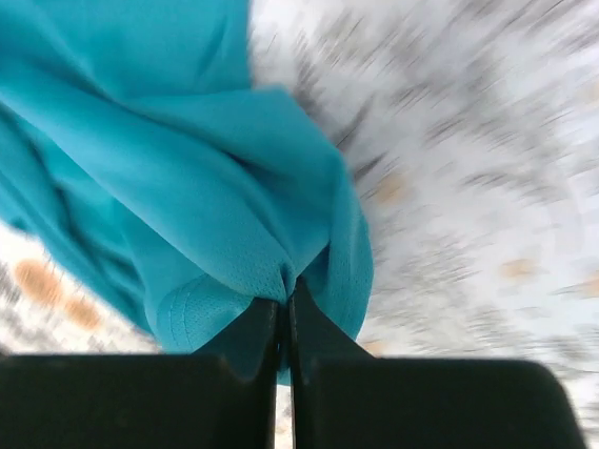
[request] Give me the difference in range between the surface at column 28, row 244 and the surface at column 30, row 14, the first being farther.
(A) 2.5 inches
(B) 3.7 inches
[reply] B
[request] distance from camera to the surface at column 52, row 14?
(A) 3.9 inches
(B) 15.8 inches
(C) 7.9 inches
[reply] C
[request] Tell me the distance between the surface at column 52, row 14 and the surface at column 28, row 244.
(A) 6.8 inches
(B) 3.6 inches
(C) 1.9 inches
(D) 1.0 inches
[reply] A
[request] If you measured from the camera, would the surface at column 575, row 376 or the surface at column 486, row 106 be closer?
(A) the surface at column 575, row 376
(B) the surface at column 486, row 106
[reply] B
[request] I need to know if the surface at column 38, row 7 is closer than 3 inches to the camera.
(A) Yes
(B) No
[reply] B
